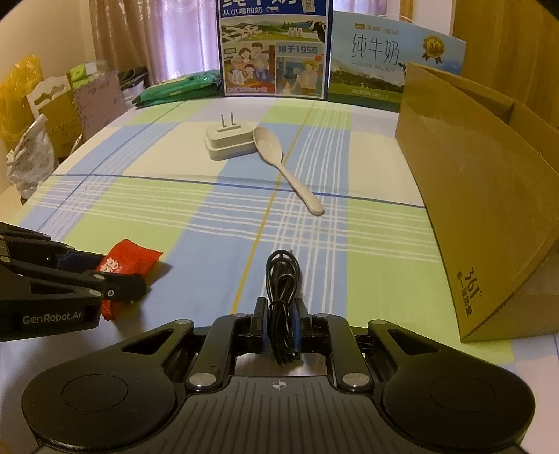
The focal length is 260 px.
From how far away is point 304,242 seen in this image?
219mm

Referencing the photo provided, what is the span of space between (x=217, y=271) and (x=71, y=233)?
0.193 metres

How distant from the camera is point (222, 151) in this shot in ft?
1.001

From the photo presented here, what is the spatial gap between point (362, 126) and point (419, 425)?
0.434 metres

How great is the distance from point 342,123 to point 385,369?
0.412 meters

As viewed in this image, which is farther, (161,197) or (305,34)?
(305,34)

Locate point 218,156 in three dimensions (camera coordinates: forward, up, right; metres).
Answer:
(0.309, 0.105, -0.075)

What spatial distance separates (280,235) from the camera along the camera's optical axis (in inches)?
8.85

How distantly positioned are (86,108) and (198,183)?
1.046 meters

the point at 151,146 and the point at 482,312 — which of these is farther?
the point at 151,146

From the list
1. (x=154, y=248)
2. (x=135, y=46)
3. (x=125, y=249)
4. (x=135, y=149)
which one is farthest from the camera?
(x=135, y=46)

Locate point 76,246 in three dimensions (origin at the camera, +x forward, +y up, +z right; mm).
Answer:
(216, -6, -212)

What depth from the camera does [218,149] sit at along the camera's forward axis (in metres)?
0.303

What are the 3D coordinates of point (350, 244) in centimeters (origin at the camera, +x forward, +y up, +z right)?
(21.6, -0.3, 6.1)

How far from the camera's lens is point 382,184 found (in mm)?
277

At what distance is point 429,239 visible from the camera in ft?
0.717

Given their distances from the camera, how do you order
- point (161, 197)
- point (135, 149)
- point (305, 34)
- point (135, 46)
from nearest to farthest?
point (161, 197), point (135, 149), point (305, 34), point (135, 46)

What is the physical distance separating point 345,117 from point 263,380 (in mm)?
456

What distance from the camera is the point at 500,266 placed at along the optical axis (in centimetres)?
11.4

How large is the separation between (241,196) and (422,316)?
0.656 feet

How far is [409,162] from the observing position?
303 millimetres

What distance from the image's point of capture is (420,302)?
173 mm

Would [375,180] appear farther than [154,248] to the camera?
Yes
